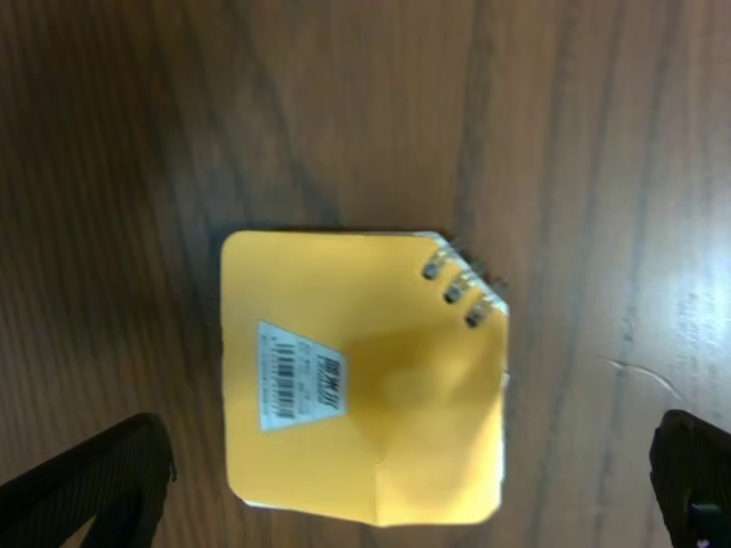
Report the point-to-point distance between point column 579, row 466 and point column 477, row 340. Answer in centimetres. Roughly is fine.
6cm
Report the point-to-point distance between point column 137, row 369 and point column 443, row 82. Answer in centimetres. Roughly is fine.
13cm
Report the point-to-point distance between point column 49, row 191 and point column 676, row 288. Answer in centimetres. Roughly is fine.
19cm
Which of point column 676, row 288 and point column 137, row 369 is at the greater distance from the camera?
Point column 137, row 369
